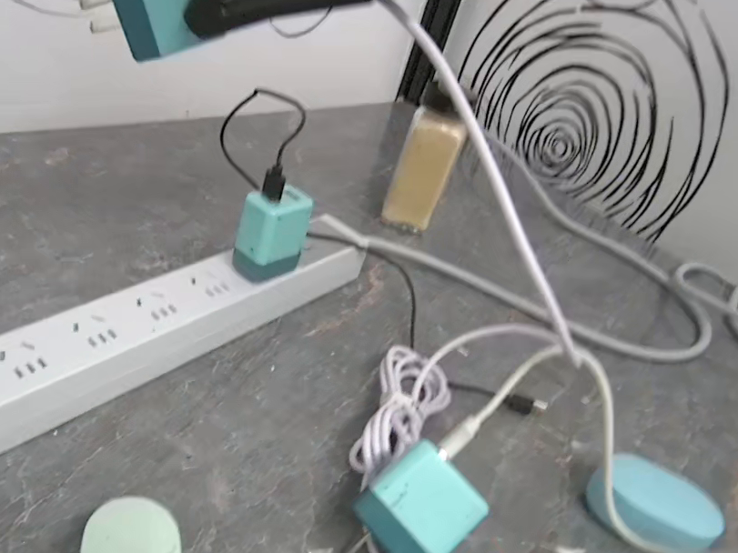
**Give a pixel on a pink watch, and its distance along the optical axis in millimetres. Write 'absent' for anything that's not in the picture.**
absent

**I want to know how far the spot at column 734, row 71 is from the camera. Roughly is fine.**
Roughly 700 millimetres.

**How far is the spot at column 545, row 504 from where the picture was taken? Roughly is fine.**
The spot at column 545, row 504 sits about 352 millimetres away.

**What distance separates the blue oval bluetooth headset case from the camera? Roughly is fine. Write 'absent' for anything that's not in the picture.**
Approximately 343 millimetres.

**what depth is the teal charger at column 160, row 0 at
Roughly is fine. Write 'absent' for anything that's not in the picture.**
Roughly 268 millimetres.

